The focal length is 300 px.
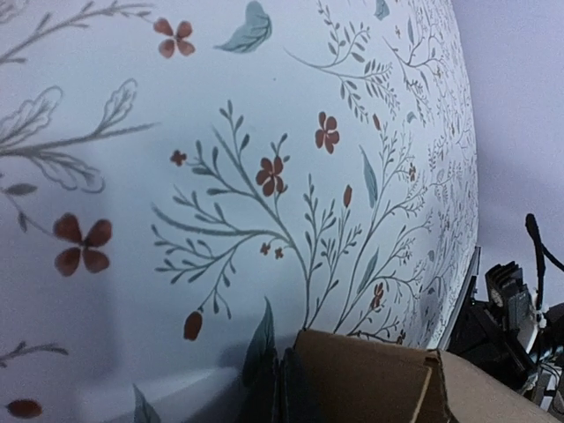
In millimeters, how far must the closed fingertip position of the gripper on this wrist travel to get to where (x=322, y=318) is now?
31

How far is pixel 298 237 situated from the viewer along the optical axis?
10.4 centimetres

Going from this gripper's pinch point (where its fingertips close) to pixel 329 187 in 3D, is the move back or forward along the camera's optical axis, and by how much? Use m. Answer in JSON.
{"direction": "forward", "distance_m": 0.024}

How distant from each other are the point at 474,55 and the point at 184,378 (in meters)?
0.70

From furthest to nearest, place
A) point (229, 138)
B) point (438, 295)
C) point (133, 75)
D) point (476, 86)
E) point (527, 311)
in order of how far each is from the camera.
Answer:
point (476, 86) → point (438, 295) → point (527, 311) → point (229, 138) → point (133, 75)

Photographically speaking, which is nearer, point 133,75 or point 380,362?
point 133,75

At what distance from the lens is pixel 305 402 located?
62 millimetres

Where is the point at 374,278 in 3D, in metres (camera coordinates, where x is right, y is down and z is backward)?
(0.051, 0.038, -0.153)

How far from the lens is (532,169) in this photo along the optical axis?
1.527ft

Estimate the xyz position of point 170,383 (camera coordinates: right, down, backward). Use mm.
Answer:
(-29, 48, -68)

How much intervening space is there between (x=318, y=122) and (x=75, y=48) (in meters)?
0.09

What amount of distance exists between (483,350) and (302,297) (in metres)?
0.21

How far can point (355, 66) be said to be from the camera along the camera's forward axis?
0.433ft

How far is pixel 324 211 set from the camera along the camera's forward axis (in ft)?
0.38

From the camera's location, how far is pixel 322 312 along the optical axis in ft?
0.39

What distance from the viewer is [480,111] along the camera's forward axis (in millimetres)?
510

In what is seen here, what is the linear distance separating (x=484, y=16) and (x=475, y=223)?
1.438ft

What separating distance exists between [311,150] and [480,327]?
245 mm

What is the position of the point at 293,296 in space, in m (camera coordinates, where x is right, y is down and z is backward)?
(0.005, 0.032, -0.103)

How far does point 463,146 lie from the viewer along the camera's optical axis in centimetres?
37.0

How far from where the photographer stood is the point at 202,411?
0.246 ft

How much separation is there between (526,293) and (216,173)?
0.23 meters

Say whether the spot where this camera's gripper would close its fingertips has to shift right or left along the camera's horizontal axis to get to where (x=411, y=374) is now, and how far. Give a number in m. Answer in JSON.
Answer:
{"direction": "right", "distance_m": 0.039}

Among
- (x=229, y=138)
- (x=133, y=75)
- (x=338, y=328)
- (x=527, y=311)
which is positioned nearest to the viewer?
(x=133, y=75)

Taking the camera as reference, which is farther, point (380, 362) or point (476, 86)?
point (476, 86)

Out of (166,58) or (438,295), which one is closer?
(166,58)

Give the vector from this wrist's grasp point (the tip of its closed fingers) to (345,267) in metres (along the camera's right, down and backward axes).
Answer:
(0.029, -0.026, -0.036)
